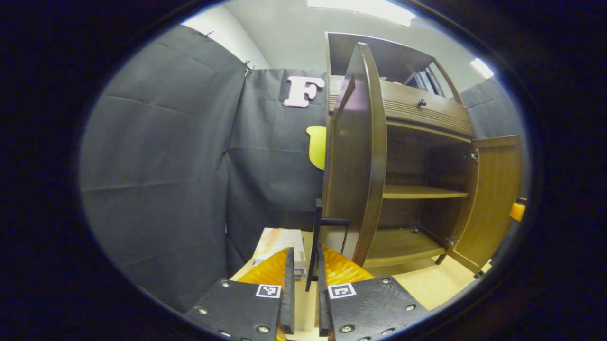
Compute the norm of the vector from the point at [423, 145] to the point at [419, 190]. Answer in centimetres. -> 38.3
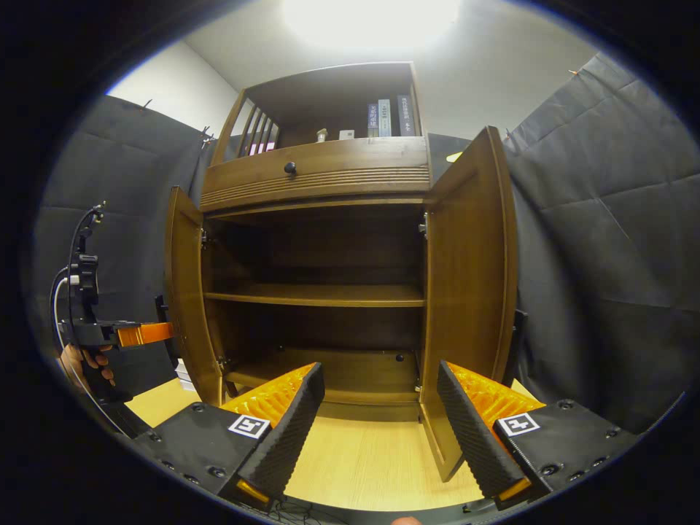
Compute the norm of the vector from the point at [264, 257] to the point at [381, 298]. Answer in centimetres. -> 54.3
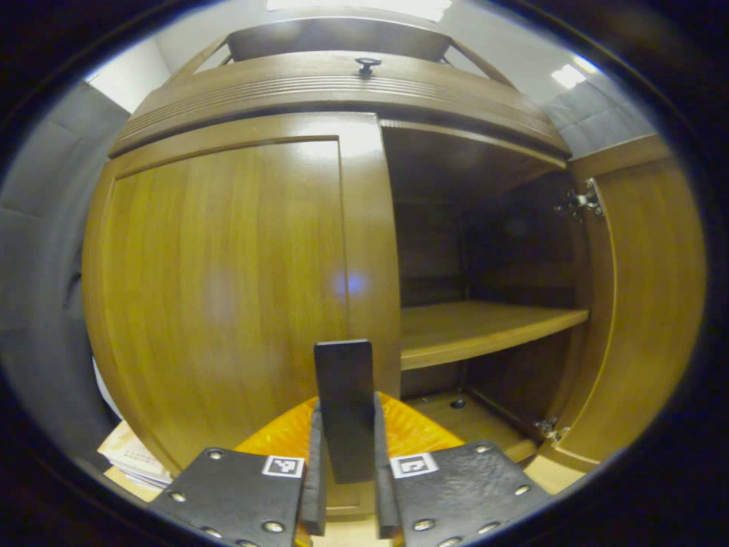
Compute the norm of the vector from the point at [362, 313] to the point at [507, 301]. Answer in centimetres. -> 38.0
